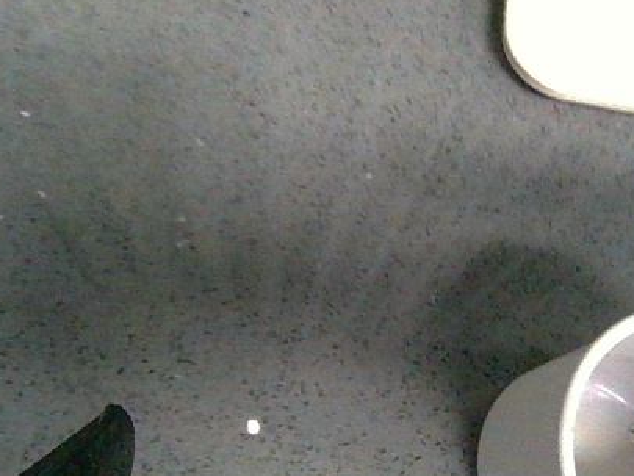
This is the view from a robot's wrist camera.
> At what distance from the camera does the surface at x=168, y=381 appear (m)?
It's about 0.238 metres away.
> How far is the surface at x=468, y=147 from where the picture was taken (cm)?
Roughly 29.6 centimetres.
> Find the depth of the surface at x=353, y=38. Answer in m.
0.317 metres from the camera.
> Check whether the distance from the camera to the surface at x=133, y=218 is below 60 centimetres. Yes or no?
yes
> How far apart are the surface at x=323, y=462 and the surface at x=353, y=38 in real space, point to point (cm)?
It comes to 20.3 centimetres.
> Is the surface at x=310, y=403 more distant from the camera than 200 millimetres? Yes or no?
yes
